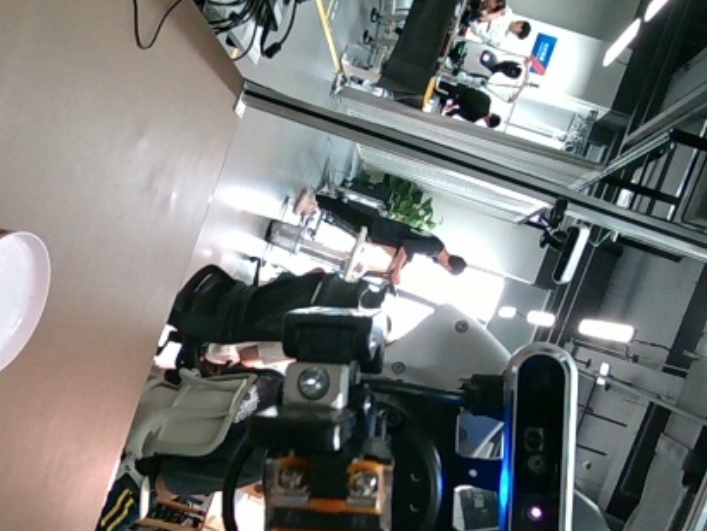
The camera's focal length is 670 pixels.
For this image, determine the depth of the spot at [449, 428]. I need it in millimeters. approx. 286 millimeters
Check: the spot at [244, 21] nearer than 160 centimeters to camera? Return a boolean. true
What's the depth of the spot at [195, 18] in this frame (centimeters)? approx. 111.9 centimeters
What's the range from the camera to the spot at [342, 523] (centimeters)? approx. 20.8 centimeters
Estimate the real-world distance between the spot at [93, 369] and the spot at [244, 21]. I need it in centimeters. approx. 71.6 centimeters
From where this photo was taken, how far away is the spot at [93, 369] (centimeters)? approx. 114.6 centimeters
